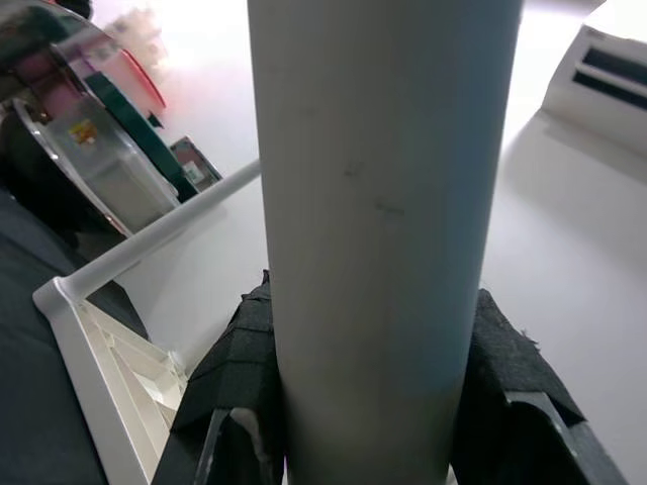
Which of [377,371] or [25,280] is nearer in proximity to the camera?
[377,371]

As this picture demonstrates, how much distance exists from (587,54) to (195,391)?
4.491ft

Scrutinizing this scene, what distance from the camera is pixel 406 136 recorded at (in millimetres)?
55

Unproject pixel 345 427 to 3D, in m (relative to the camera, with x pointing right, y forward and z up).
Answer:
(0.002, 0.061, -0.027)

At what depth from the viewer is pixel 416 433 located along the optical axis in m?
0.063

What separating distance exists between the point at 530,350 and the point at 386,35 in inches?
2.05

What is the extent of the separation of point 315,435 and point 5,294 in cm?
59.8

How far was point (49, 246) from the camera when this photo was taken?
0.745 metres

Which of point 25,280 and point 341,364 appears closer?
point 341,364

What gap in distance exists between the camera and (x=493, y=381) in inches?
2.38

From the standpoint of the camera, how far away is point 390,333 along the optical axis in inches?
2.24

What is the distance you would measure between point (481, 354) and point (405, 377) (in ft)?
0.050

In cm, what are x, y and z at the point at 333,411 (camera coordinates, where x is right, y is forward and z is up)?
(0.1, 6.0, -2.5)

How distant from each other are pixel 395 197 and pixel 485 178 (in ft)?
0.045

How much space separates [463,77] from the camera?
0.174 feet

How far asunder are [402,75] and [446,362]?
0.134 feet

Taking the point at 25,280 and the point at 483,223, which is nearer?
the point at 483,223

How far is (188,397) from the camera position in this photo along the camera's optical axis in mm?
63

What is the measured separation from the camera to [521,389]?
58 mm

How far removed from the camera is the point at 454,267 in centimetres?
5.6

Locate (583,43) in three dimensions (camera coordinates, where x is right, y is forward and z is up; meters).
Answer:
(0.683, 1.101, 0.539)
